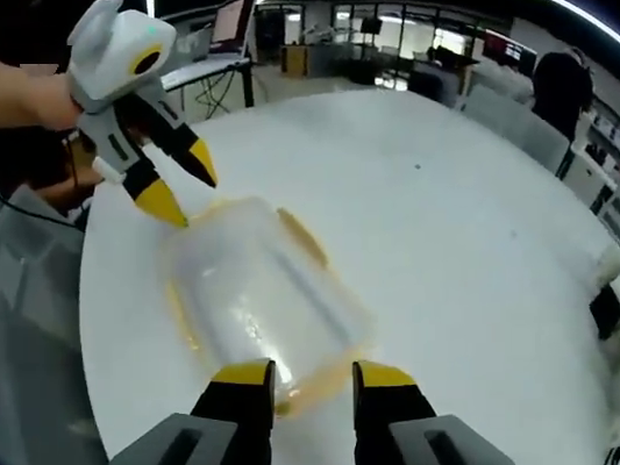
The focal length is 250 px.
the container at (259, 302) depth ... 0.226 m
farther one between the point at (344, 128) and the point at (348, 355) ... the point at (344, 128)
lens-to-point at (398, 312) distance ... 0.217 m
the point at (185, 327) depth (from camera) ... 0.204 m
real distance the point at (185, 327) to the container at (259, 302) ... 0.080 m
